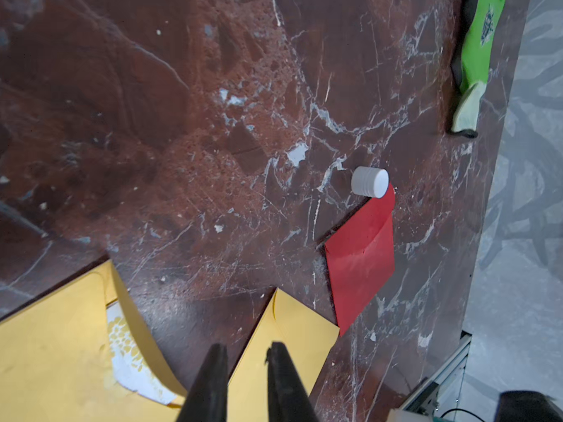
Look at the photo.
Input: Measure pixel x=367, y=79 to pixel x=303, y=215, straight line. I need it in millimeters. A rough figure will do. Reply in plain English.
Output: roughly 125 millimeters
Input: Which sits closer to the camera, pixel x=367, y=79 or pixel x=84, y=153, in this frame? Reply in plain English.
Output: It looks like pixel x=84, y=153 is nearer.
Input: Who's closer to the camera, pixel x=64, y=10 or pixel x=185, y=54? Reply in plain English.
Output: Pixel x=64, y=10 is in front.
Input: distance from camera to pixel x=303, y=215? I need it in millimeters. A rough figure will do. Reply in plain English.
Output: Depth: 219 millimeters.
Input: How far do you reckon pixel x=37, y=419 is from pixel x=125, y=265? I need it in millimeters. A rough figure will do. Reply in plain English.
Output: Straight line: 71 millimeters.
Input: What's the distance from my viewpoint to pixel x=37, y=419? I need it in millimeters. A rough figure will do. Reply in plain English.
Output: 115 millimeters from the camera.
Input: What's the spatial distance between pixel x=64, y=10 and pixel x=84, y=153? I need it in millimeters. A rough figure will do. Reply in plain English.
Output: That's roughly 52 millimeters.
